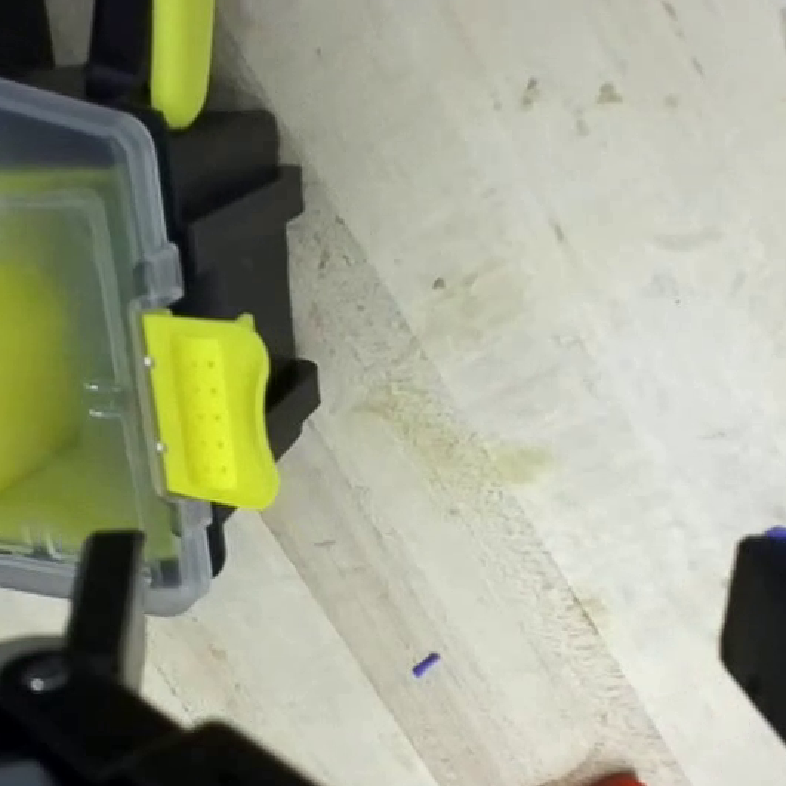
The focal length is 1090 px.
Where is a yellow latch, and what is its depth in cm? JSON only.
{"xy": [210, 369], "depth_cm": 25.8}
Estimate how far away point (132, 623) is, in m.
0.136
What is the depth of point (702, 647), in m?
0.368
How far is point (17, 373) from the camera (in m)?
0.315
